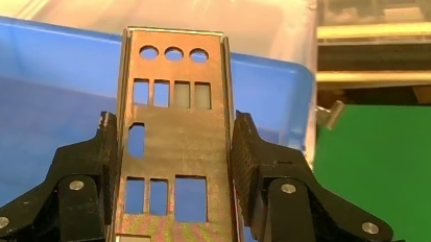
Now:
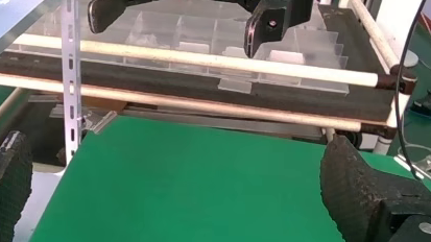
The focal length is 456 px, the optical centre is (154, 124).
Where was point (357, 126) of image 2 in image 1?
out of view
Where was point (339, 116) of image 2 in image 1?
out of view
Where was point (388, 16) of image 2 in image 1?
out of view
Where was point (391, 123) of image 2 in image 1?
out of view
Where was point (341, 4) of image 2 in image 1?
out of view
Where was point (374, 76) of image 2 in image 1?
out of view
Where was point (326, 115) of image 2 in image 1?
out of view
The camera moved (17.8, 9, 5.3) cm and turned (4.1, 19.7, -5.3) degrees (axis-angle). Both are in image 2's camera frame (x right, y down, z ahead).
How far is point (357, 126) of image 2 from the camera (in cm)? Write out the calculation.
In image 1: out of view, so can't triangulate
Estimated depth ≈ 100.3 cm
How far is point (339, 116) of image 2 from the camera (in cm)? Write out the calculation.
In image 1: out of view, so can't triangulate
Estimated depth ≈ 100.1 cm
